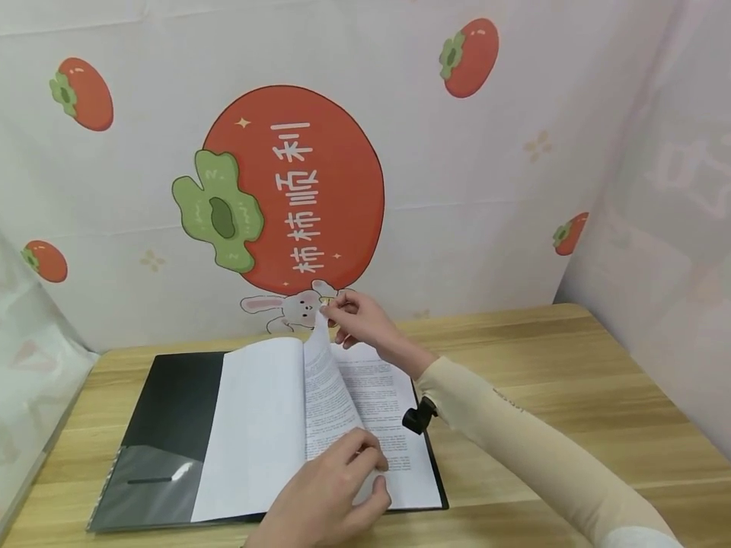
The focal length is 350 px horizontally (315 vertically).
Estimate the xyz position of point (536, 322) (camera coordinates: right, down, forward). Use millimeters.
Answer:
(330, 106, 741)

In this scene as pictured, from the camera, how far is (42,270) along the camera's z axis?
563mm

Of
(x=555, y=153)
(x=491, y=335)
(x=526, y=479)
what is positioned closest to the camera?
(x=526, y=479)

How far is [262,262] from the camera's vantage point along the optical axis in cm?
62.4

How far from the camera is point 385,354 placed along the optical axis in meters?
0.47

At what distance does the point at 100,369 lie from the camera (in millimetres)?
648

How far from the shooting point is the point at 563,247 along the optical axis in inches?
27.15

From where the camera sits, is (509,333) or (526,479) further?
(509,333)

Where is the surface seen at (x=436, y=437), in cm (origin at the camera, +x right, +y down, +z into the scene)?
(10.7, 27.7, 55.9)

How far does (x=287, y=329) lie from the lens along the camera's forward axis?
727mm

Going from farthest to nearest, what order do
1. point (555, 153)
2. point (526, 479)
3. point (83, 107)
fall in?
point (555, 153)
point (83, 107)
point (526, 479)

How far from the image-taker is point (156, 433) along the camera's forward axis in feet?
2.51

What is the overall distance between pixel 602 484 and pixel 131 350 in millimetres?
780

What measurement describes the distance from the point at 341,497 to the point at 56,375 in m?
0.56

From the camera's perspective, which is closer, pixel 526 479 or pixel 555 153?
pixel 526 479

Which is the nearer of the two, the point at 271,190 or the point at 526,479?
the point at 526,479

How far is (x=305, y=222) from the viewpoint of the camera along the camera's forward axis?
59.0 centimetres

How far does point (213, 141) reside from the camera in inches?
19.10

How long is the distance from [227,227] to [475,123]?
0.42 m

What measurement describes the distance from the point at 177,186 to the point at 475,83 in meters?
0.47

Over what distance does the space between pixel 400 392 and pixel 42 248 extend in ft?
2.20

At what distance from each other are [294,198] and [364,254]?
0.17 m

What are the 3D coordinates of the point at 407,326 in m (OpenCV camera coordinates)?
(0.086, 0.121, 0.758)
